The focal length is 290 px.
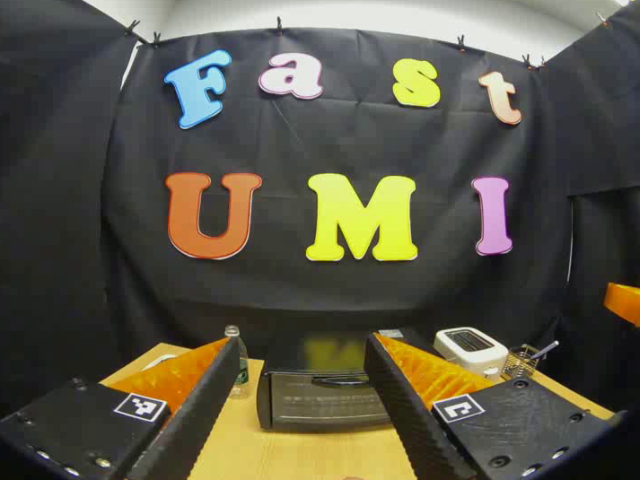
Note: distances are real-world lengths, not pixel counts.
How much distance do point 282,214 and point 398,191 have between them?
0.352 m

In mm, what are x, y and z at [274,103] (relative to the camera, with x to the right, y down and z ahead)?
(-144, -492, 812)

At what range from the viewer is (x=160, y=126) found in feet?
2.577

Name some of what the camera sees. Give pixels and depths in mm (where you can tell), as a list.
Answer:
- black electric oven (316,397): 400 mm
- wooden table (275,469)
- water bottle (241,376)

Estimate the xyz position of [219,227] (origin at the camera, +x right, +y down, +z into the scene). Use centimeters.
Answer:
(-29.3, -3.8, 80.0)

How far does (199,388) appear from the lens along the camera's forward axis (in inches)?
3.48

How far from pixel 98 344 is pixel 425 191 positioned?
1.202 meters

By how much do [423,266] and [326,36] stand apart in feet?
3.250

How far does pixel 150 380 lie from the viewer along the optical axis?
0.286 ft

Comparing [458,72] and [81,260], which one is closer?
[81,260]

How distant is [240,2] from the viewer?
0.866 m

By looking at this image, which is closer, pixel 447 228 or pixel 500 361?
pixel 500 361

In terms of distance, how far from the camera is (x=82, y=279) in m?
0.653

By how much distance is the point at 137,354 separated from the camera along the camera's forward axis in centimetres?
78.6

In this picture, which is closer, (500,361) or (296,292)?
(500,361)

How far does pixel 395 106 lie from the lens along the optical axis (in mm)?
822

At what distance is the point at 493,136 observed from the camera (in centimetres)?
82.1

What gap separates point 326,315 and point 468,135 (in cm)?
79.0
